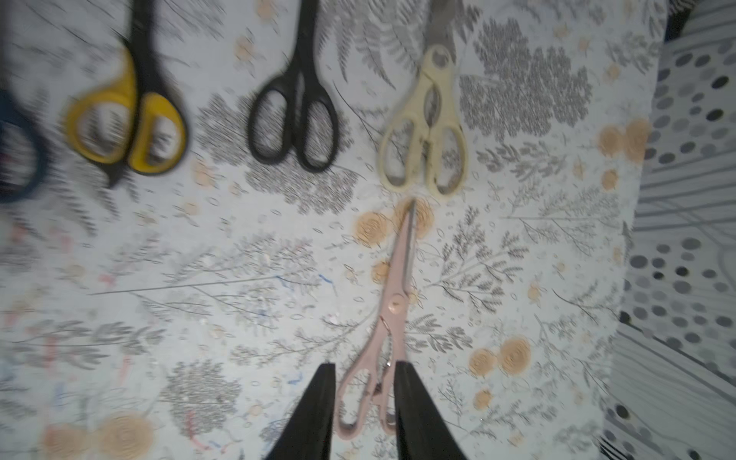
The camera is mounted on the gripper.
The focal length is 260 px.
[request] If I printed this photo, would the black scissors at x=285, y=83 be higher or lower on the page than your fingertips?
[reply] higher
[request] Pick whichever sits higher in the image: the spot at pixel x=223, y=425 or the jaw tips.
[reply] the jaw tips
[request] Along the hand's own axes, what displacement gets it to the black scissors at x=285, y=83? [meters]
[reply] left by 0.064 meters, then up by 0.093 meters, then forward by 0.165 meters
